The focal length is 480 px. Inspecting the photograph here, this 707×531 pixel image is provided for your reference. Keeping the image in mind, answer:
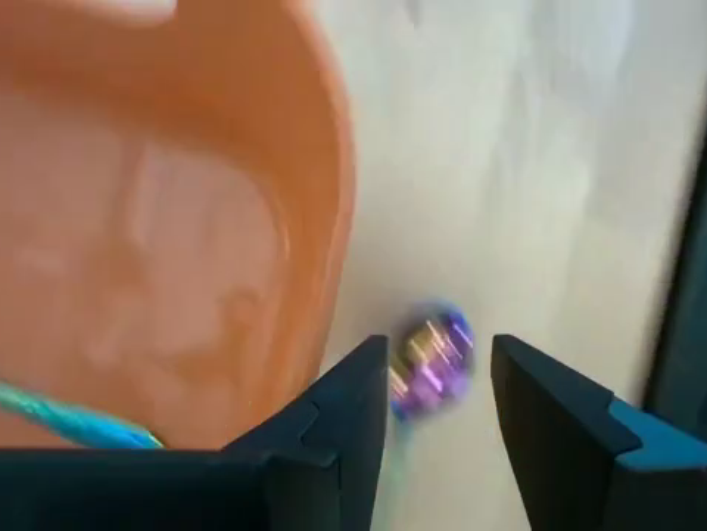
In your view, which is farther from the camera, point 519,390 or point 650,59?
point 650,59

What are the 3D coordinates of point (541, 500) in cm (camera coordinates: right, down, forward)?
(3.1, 3.9, 7.7)

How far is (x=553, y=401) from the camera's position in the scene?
0.071 metres

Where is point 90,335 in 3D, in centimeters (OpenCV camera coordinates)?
(-10.3, 2.8, 19.7)

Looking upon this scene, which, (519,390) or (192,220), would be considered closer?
(519,390)

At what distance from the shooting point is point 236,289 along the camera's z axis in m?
0.200

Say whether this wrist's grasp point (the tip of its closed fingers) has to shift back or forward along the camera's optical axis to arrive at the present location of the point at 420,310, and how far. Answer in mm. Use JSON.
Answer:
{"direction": "forward", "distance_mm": 97}

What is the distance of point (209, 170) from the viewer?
0.648 feet

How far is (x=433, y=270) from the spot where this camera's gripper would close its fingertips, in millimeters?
99

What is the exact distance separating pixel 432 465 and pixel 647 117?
186 millimetres

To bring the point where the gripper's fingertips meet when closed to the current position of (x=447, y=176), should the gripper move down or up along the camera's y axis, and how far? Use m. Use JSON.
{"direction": "up", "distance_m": 0.059}

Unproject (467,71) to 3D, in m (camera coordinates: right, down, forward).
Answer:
(0.049, -0.083, 0.202)

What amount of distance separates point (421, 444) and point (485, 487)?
0.037m

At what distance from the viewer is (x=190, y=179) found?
0.197 metres

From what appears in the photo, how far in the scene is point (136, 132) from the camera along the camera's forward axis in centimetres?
19.6

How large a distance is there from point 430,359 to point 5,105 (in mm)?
195

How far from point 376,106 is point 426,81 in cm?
2.4

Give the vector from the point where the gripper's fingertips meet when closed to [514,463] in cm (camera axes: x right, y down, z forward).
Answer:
(1.1, 1.8, -1.9)

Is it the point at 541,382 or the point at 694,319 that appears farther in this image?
the point at 694,319

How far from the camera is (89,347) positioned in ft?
0.645

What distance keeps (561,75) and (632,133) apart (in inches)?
1.67

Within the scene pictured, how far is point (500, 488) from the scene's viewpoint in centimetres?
21.0

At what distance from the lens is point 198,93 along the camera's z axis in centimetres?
19.6

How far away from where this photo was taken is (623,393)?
0.696 ft

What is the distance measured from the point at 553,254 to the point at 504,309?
0.109 ft
